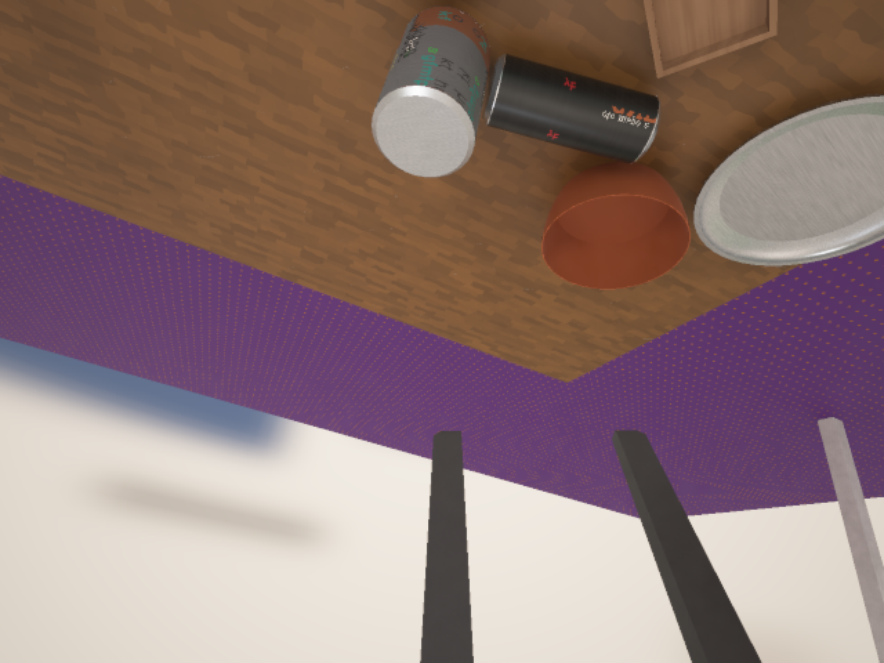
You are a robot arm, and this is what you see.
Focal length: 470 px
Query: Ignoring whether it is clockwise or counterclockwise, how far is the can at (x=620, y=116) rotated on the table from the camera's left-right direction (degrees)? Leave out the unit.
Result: 10
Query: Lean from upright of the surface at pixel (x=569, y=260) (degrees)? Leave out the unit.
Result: 11
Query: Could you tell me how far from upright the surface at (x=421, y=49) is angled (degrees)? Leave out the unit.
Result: 0
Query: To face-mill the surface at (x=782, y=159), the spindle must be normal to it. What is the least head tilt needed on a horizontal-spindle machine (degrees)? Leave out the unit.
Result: 90
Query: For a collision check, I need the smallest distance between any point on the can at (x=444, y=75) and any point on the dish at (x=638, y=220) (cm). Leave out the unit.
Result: 12.1
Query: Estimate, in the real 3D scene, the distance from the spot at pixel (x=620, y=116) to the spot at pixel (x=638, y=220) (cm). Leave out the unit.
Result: 16.5
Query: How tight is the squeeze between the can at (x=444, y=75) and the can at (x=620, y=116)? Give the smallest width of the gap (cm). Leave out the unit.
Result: 0.4
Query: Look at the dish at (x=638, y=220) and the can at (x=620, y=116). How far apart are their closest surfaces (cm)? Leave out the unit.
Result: 1.7
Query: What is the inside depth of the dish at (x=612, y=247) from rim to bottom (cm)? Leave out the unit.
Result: 5.5
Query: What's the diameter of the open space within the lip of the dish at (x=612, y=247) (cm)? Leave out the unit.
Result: 13.6
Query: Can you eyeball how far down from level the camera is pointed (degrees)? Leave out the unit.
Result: 30
